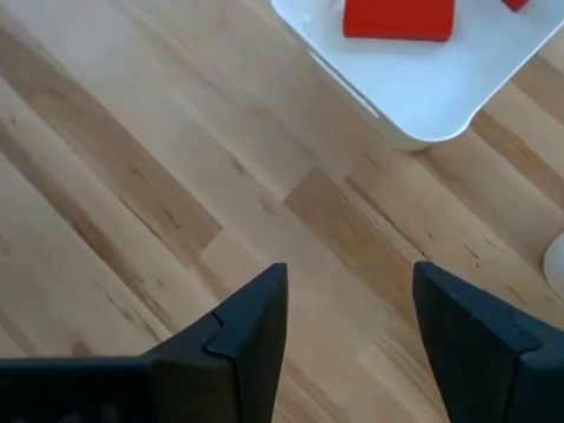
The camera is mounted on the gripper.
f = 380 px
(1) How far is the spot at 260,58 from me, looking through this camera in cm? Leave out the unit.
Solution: 29.6
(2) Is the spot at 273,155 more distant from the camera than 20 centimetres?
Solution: yes
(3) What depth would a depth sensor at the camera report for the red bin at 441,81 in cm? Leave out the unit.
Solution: 26.7
